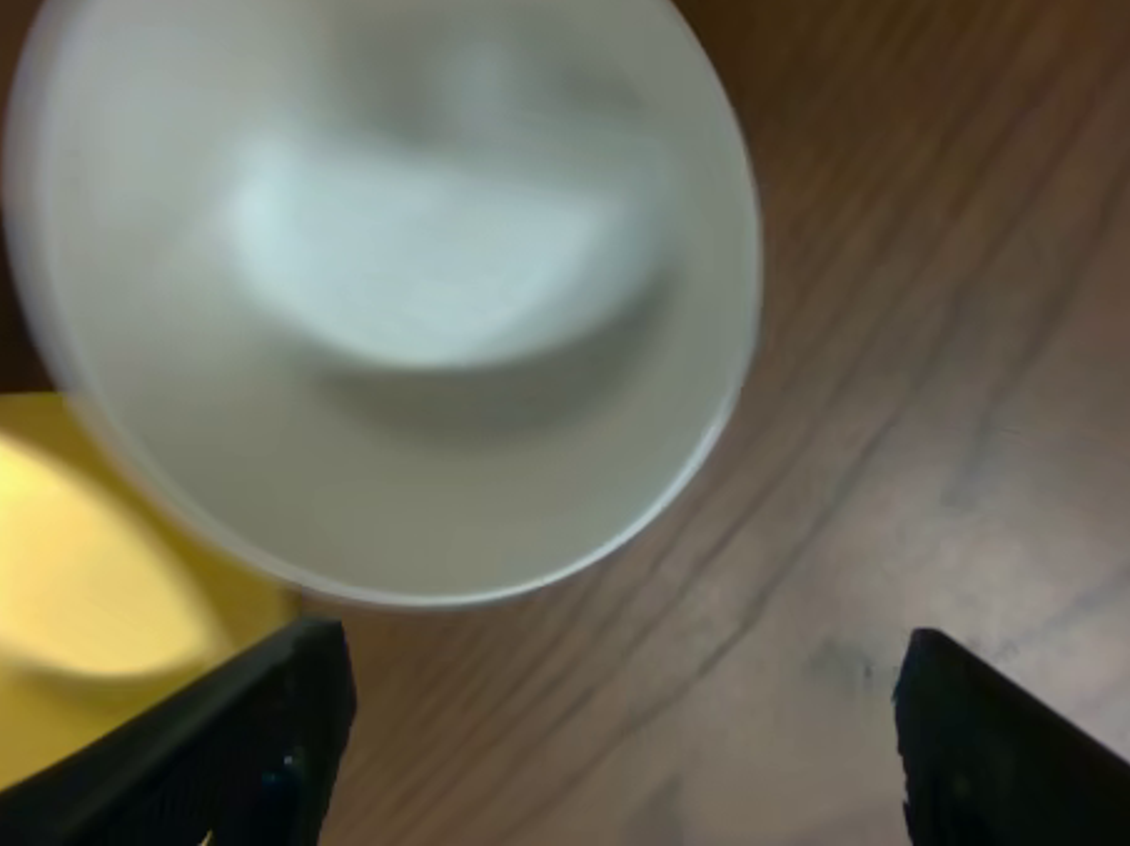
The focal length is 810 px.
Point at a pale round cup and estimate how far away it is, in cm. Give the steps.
Location: (402, 485)
Endpoints: (21, 277), (759, 277)
Size in the image = 759 - 21 = 738 px
True size ≈ 16.4 cm
Distance = focal length * true size / size in the image = 810 * 16.4 / 738 = 18.0 cm
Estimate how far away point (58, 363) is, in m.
0.187
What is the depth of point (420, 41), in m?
0.158
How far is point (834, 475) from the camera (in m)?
0.177
